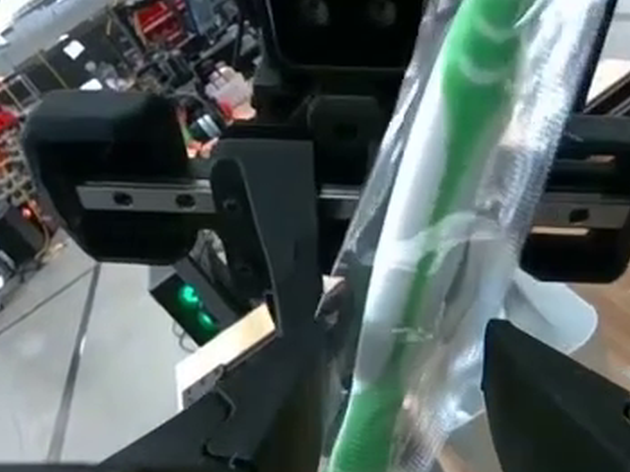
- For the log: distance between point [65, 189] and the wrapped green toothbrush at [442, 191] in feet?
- 0.4ft.
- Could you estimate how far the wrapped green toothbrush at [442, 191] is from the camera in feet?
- 0.4ft.
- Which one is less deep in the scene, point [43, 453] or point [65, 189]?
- Point [65, 189].
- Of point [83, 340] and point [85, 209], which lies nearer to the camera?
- Point [85, 209].
